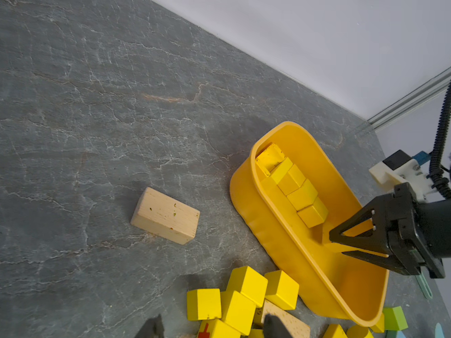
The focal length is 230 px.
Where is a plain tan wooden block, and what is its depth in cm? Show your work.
Pixel: (165, 215)
Edge pixels: (137, 204), (196, 231)
Span in pixels = sqrt((196 - 137)^2 + (231 - 204)^2) = 65 px
Real span: about 6.2 cm
Depth = focal length * real span / span in pixels = 230 * 6.2 / 65 = 21.9 cm
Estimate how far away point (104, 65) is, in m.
0.280
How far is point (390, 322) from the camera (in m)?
0.351
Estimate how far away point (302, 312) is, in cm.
30.1
